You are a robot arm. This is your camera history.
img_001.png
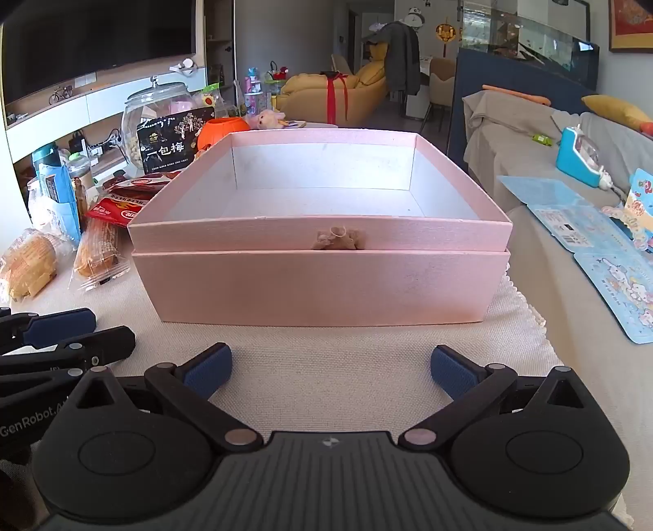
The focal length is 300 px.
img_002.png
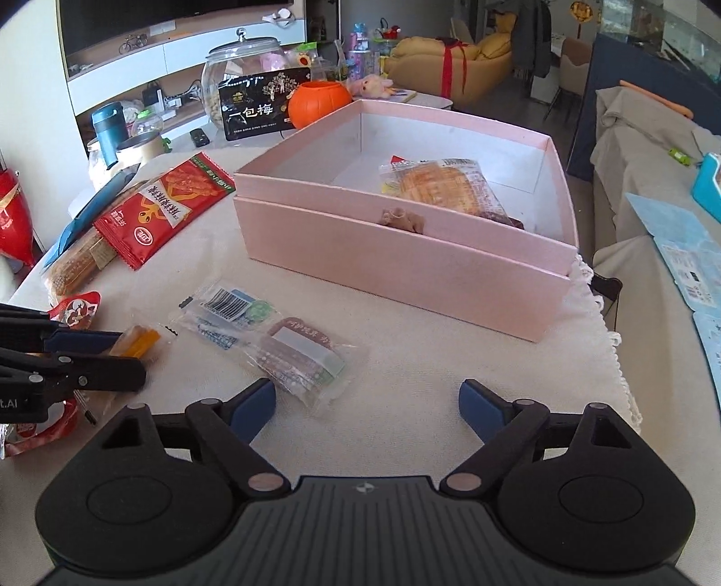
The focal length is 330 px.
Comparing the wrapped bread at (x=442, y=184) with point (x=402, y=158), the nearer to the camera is the wrapped bread at (x=442, y=184).
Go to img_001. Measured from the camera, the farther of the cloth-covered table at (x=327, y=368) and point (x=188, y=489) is the cloth-covered table at (x=327, y=368).
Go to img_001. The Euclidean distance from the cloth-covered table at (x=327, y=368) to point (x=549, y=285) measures 0.417 metres.
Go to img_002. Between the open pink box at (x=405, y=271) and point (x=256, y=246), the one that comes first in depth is the open pink box at (x=405, y=271).
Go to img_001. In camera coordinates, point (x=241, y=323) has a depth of 0.163 metres.
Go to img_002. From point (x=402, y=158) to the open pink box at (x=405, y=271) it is 0.182 metres.
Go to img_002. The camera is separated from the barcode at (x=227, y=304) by 0.196 metres.
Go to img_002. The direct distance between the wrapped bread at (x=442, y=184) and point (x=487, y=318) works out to 0.098 metres.
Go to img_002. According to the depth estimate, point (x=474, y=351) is 0.172 metres from the camera.
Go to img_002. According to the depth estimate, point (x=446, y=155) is 0.306 metres from the camera.
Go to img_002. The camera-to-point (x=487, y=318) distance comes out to 0.177 metres.
